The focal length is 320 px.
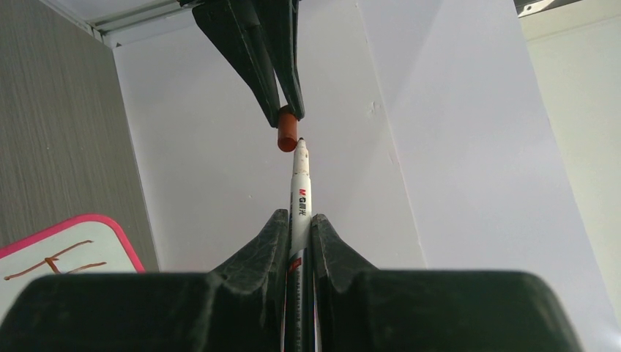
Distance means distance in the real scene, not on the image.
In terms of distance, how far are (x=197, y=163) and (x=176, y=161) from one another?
0.169 ft

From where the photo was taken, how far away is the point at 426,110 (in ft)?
2.326

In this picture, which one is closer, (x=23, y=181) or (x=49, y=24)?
(x=23, y=181)

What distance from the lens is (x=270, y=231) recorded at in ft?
0.374

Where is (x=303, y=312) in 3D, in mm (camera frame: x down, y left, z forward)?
(44, 1, 105)

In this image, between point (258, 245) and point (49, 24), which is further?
point (49, 24)

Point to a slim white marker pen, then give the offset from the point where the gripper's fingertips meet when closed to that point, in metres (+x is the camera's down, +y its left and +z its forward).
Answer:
(301, 183), offset (-0.016, -0.001, 0.003)

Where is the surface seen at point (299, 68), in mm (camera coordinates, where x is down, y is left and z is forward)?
(-257, 15, 732)

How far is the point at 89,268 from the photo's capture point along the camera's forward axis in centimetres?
25.2

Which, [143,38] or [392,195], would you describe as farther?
[143,38]

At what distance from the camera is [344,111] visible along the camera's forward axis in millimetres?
721

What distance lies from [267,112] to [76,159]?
1.682ft

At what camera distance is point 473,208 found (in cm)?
69.4

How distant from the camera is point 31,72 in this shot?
501mm

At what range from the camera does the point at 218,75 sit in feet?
2.467

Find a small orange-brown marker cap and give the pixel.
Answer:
[287,138]

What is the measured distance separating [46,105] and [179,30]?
36.7cm

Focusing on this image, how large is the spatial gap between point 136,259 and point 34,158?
1.102ft

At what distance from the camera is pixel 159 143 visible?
0.751m
